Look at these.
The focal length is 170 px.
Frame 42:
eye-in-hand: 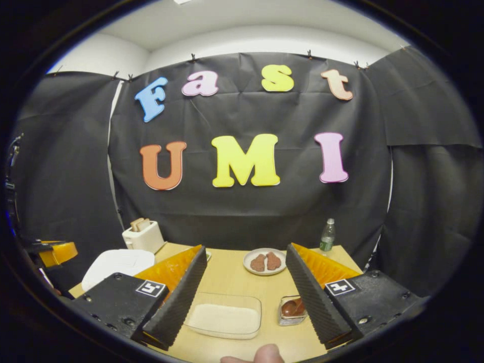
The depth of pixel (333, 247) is 655 millimeters.
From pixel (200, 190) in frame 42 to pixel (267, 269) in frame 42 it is 557 millimeters.
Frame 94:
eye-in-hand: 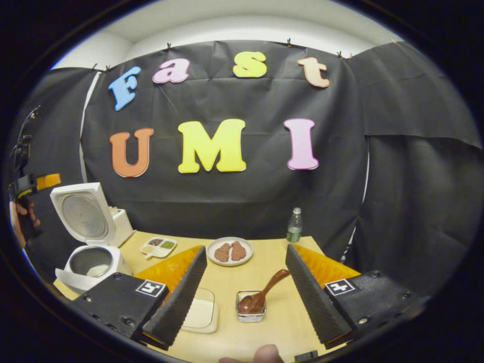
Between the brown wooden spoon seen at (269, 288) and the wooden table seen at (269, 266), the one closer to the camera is the brown wooden spoon.
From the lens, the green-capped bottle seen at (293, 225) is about 597 millimeters away.
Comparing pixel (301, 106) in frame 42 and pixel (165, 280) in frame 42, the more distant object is pixel (301, 106) in frame 42.
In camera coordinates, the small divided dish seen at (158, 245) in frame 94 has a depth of 623 millimeters.
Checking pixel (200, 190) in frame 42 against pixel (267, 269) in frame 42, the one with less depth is pixel (267, 269) in frame 42.
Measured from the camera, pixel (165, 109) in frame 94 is 730 millimeters away.
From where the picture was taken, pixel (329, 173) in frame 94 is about 794 millimeters away.
